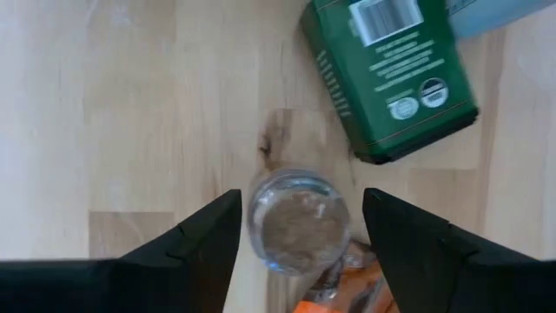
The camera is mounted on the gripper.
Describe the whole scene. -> Black gripper fingers reach in from the bottom corners over a pale wooden surface, with a clear, round glass-like object between their tips. A green box-shaped container with a barcode is at the upper right, next to part of a light blue item. Near the bottom, something shiny with orange on it is partly hidden by the gripper.
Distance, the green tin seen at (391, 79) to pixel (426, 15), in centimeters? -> In the real scene, the green tin seen at (391, 79) and pixel (426, 15) are separated by 3.3 centimeters, point to point.
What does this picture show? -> It shows a gripper's black fingers on either side of a clear, round object on a wooden surface, with a green container and an orange-marked item nearby.
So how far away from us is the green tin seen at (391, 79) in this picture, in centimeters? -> The green tin seen at (391, 79) sits 12.5 centimeters from the camera.
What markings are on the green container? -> It has a white barcode label, lines of small pale print and two round symbols.
